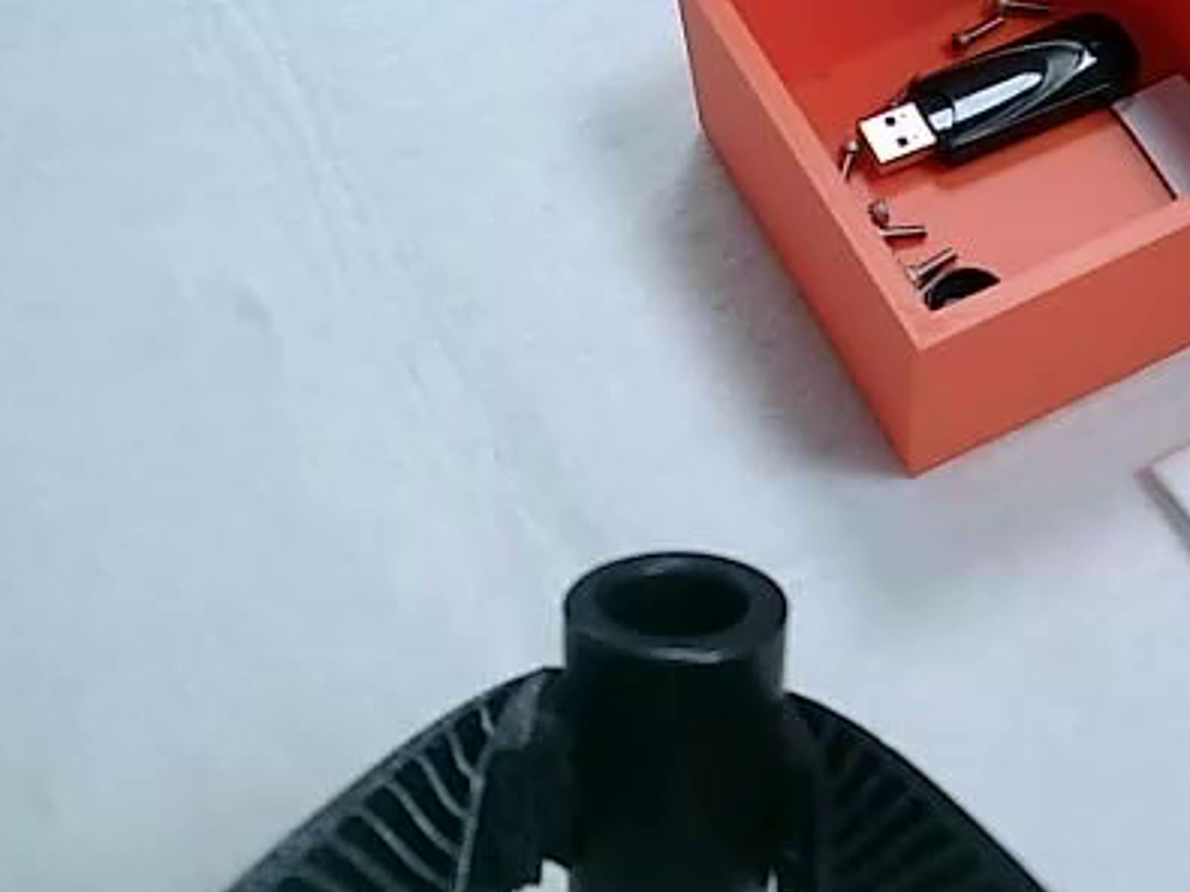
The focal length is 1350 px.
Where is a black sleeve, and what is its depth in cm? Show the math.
Location: (673, 785)
Endpoints: (555, 775), (811, 775)
Span in pixels = 811 - 555 = 256 px
Physical span: about 2.5 cm
Distance = focal length * physical span / span in pixels = 1350 * 2.5 / 256 = 13.2 cm
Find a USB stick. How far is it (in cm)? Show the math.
Location: (1007, 91)
Endpoints: (971, 59), (1003, 144)
Span in pixels = sqrt((1003 - 971)^2 + (144 - 59)^2) = 91 px
Physical span: about 1.9 cm
Distance = focal length * physical span / span in pixels = 1350 * 1.9 / 91 = 28.2 cm
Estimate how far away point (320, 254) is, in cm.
30.4
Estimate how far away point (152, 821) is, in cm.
25.7
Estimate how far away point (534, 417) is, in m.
0.281
